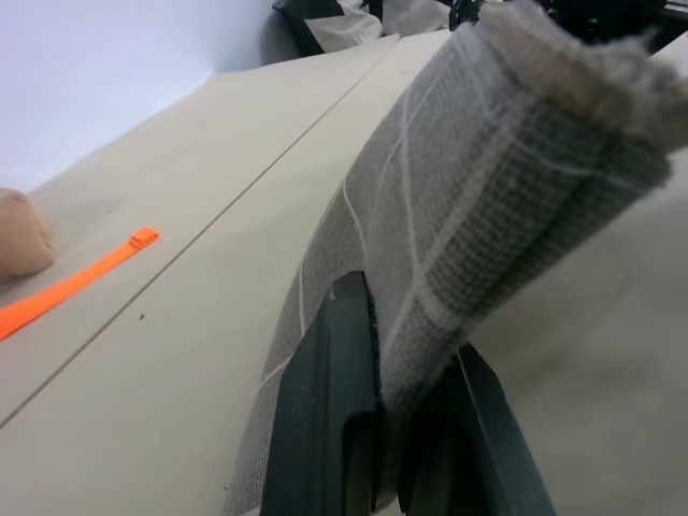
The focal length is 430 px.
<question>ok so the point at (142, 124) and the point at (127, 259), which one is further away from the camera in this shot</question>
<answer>the point at (142, 124)</answer>
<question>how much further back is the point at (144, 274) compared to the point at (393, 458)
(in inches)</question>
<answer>8.5 in</answer>
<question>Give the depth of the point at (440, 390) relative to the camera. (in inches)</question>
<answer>2.4 in</answer>
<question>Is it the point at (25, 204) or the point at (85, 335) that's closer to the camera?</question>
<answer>the point at (85, 335)</answer>
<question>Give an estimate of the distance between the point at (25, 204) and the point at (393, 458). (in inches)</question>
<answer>14.2 in</answer>
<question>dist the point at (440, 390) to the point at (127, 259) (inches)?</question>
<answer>11.6 in</answer>
